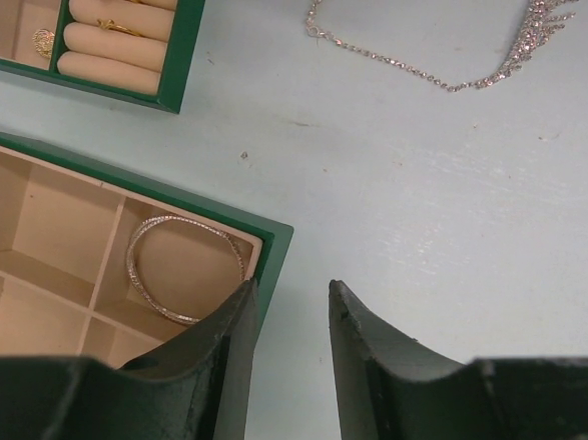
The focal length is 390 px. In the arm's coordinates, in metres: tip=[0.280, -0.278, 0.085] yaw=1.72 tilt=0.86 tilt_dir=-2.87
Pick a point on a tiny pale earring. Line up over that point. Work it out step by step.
Tiny pale earring: at (44, 37)
Going straight down, the gripper lands at: (312, 270)
Error right in the picture: about -0.155 m
Error up in the picture: about 0.138 m
Picture right, in the arm's axes = (cos(yaw), sin(yaw)) = (cos(1.72), sin(1.72)) = (-0.149, 0.989)
Picture up, in the arm's axes = (-sin(yaw), cos(yaw)) = (-0.989, -0.149)
Move = error right * picture right + error up * picture up = -0.155 * (-0.149, 0.989) + 0.138 * (-0.989, -0.149) = (-0.113, -0.174) m
Goal = tip + move = (0.280, -0.278) + (-0.113, -0.174) = (0.167, -0.452) m
Length of the move = sqrt((-0.113)^2 + (-0.174)^2) = 0.207 m
Lined up before the move (within 0.02 m)? 0.207 >= 0.02, so no
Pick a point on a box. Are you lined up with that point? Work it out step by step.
Box: at (57, 214)
Going straight down, the gripper lands at: (312, 270)
Error right in the picture: about -0.156 m
Error up in the picture: about 0.035 m
Picture right, in the arm's axes = (cos(yaw), sin(yaw)) = (cos(1.72), sin(1.72)) = (-0.149, 0.989)
Picture up, in the arm's axes = (-sin(yaw), cos(yaw)) = (-0.989, -0.149)
Move = error right * picture right + error up * picture up = -0.156 * (-0.149, 0.989) + 0.035 * (-0.989, -0.149) = (-0.011, -0.159) m
Goal = tip + move = (0.280, -0.278) + (-0.011, -0.159) = (0.269, -0.437) m
Length of the move = sqrt((-0.011)^2 + (-0.159)^2) = 0.159 m
Lined up (within 0.02 m)? 0.159 >= 0.02, so no
